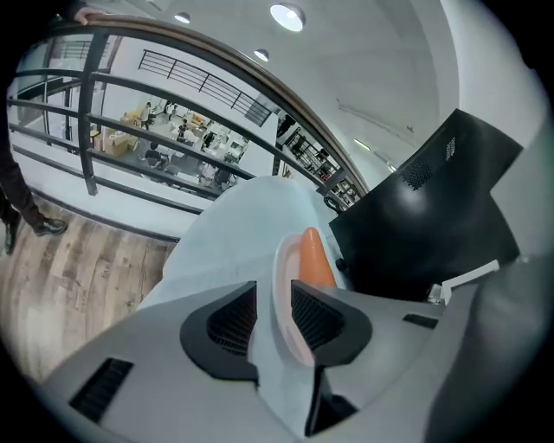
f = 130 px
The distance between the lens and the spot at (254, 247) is 0.16m.
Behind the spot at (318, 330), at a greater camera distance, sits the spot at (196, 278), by 0.03m.
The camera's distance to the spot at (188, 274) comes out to 0.10m.
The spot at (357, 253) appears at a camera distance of 0.23m.
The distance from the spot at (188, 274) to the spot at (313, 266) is 0.13m.
